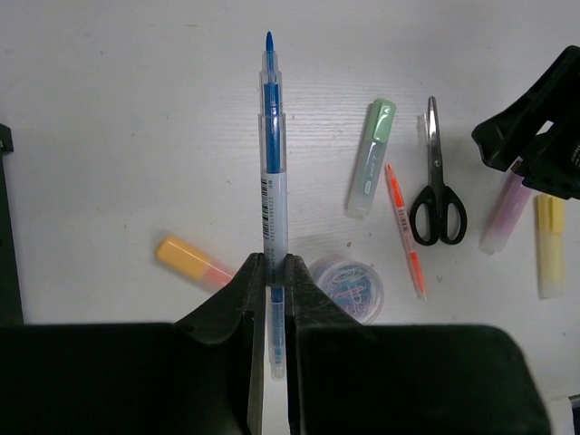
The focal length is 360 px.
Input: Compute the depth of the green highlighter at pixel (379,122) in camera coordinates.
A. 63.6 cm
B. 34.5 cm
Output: B
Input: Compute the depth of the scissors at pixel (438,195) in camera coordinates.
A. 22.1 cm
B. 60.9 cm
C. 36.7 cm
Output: C
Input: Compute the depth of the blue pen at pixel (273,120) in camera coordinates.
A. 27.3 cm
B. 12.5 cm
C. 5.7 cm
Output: B
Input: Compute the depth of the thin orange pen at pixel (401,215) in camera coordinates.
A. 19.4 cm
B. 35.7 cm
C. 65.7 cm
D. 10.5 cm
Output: B
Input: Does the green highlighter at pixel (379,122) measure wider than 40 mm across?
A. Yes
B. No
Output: B
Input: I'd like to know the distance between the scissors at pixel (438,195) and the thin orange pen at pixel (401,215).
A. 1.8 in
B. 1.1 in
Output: A
